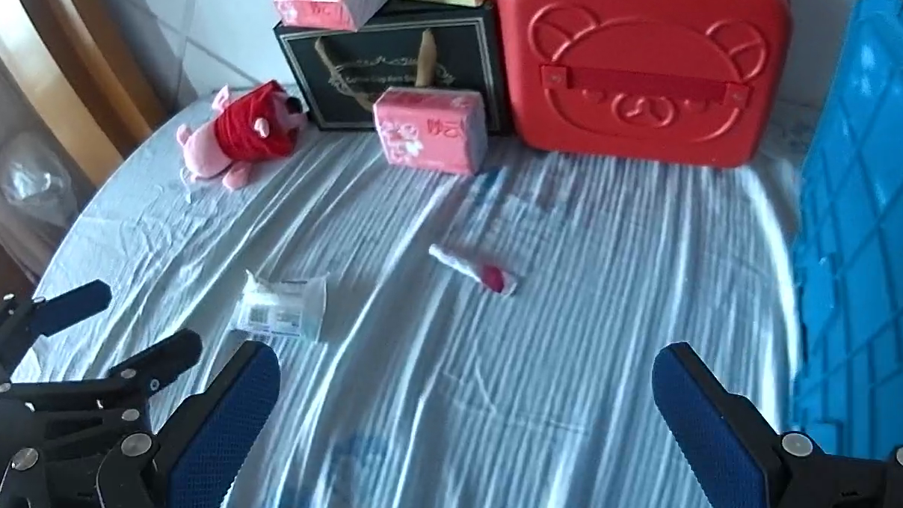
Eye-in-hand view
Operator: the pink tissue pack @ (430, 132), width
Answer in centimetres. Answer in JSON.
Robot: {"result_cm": 13.1}
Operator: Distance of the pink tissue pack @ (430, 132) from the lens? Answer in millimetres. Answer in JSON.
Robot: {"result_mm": 505}
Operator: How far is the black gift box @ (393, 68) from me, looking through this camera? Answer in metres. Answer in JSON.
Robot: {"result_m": 0.523}
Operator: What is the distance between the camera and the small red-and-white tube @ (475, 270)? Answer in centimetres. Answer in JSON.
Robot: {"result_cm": 45.3}
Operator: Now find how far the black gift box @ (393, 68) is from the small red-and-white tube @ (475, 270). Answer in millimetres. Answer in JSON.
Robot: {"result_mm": 256}
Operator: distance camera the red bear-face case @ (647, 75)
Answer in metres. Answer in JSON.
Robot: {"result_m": 0.402}
